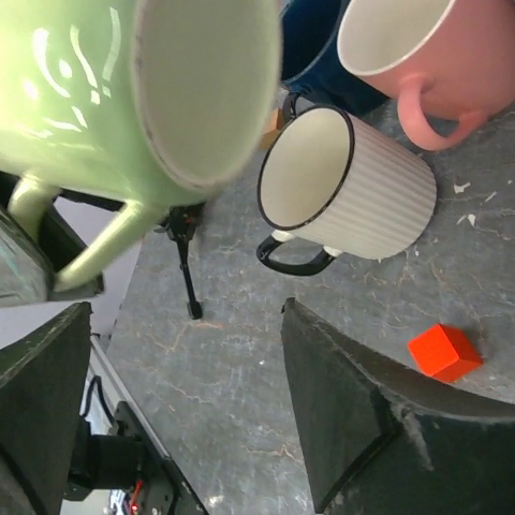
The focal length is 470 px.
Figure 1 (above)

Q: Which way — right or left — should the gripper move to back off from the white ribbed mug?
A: left
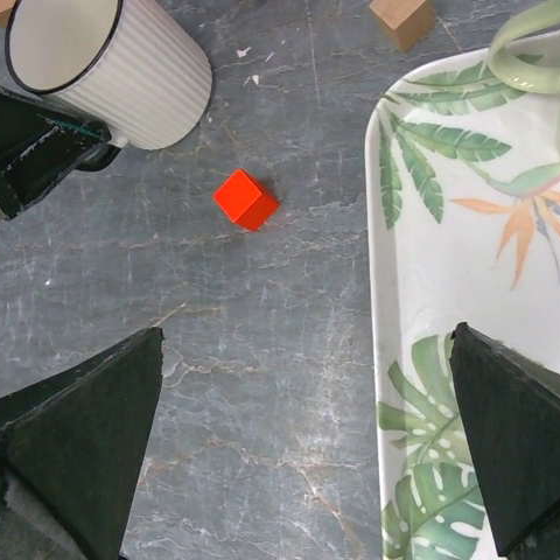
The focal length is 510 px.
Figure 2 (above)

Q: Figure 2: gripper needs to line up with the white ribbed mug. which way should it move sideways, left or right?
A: left
